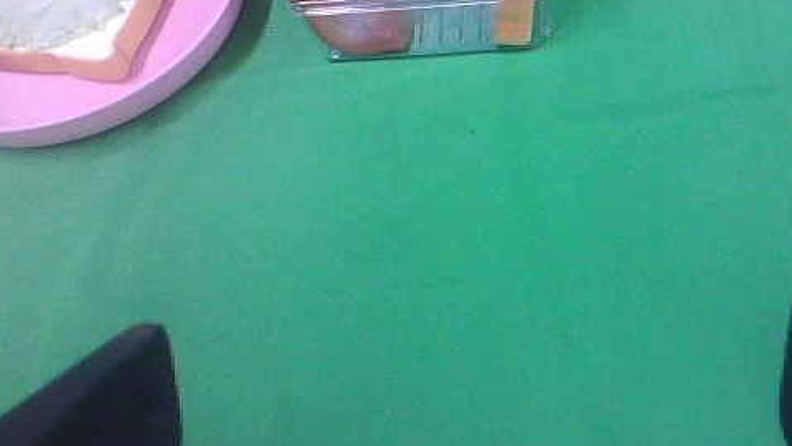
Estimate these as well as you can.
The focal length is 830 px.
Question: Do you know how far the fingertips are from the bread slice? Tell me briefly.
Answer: The gap between the jaw tips and the bread slice is about 14.8in.

